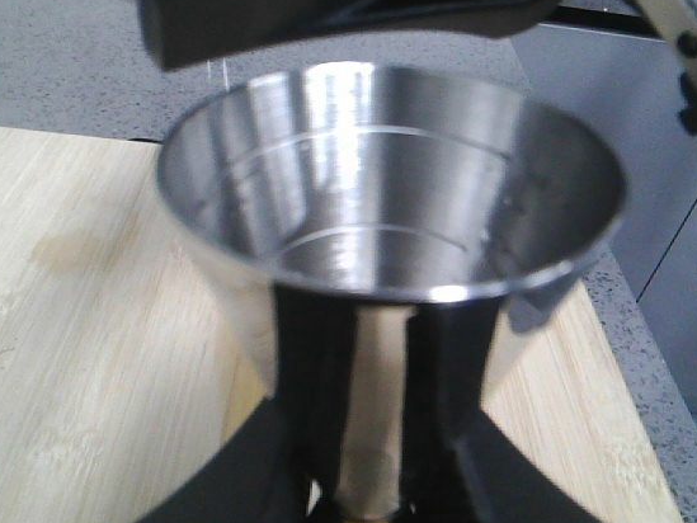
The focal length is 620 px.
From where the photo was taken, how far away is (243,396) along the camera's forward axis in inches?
7.48

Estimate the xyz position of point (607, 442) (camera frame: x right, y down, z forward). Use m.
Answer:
(0.079, 0.055, 0.194)

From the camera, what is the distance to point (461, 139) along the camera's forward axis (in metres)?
0.117

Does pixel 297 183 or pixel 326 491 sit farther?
pixel 297 183

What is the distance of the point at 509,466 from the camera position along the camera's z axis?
0.078 metres

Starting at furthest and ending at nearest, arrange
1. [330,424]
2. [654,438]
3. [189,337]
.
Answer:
1. [654,438]
2. [189,337]
3. [330,424]

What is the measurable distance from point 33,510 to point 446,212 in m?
0.123

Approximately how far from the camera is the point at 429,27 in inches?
4.07

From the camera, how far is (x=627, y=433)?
0.198 metres

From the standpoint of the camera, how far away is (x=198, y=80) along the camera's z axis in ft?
1.204

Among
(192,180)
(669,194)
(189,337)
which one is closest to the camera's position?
(192,180)

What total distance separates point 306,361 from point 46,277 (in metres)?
0.175

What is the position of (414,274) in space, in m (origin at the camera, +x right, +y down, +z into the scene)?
(0.014, 0.003, 0.134)

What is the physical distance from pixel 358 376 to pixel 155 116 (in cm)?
29.9

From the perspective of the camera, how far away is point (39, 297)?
208 millimetres

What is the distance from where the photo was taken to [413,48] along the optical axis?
448 mm

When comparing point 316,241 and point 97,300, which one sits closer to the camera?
point 316,241

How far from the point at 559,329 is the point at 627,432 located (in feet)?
0.139

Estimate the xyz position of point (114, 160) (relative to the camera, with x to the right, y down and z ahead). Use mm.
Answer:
(-99, -43, 268)

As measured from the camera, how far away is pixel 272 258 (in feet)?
0.412

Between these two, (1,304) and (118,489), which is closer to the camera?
(118,489)

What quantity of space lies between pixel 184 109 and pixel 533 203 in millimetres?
271

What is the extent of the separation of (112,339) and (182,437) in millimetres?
42
